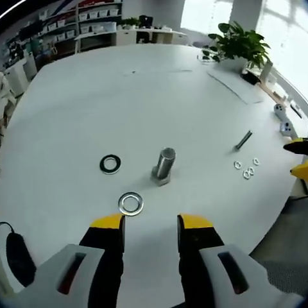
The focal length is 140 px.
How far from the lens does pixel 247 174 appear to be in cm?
23.2

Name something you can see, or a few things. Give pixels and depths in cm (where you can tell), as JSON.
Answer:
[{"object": "big white table", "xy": [128, 103], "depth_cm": 31.0}, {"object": "black washer", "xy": [109, 163], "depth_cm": 21.8}, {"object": "potted plant", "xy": [236, 45]}, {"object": "large upright stud", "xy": [163, 166], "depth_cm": 16.8}, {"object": "bright washer", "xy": [130, 204], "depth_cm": 18.5}]

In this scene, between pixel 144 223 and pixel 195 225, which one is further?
pixel 144 223

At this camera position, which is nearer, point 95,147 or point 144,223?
point 144,223

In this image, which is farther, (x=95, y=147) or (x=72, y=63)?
(x=72, y=63)

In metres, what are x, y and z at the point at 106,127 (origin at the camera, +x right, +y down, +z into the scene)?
(-0.095, -0.054, 0.261)

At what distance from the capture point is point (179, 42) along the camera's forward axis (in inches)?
88.55

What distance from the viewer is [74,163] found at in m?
0.210

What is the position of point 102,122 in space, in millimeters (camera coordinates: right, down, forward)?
(-109, -68, 268)

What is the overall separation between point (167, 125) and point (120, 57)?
519 mm

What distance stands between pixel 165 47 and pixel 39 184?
1.008m

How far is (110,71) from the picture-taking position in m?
0.424

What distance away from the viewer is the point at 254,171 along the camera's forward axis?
0.237 meters

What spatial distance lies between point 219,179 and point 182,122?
5.57 inches

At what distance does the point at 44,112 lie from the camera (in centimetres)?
27.9

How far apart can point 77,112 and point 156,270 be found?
35.5cm

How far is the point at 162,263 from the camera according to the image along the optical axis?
0.461ft

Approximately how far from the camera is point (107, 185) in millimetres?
197
